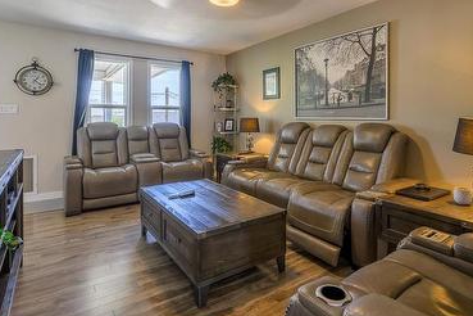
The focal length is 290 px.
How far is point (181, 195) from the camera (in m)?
2.670
